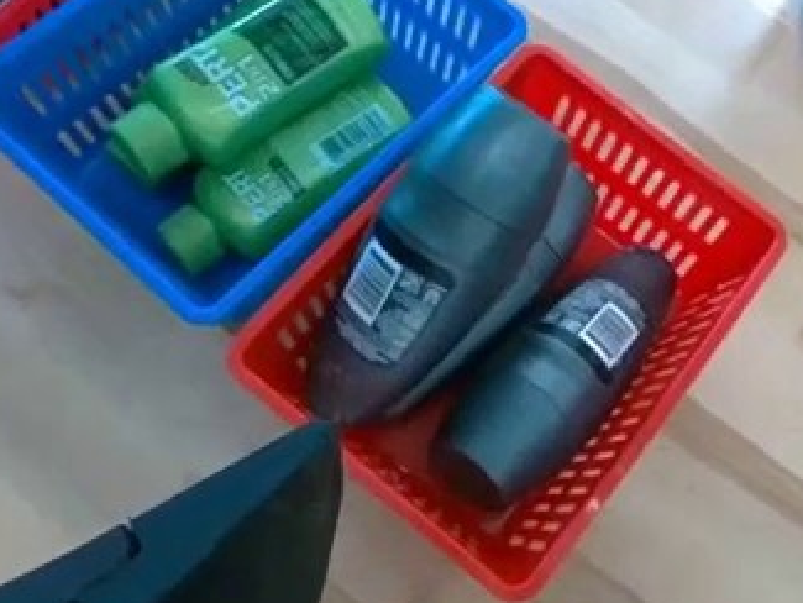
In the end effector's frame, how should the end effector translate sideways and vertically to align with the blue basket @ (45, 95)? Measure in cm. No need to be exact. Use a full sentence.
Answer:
In the gripper frame, pointing the fingers straight at the blue basket @ (45, 95) calls for a shift of 17 centimeters to the left and 3 centimeters up.
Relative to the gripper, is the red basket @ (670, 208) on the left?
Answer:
No.
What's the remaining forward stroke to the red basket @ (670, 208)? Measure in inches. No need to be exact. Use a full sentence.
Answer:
The along-axis distance from the fingertips to the red basket @ (670, 208) works out to 8 inches.
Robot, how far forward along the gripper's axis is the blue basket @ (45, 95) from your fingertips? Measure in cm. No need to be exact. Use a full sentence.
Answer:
The gripper's remaining advance to be level with the blue basket @ (45, 95) is 18 centimeters.
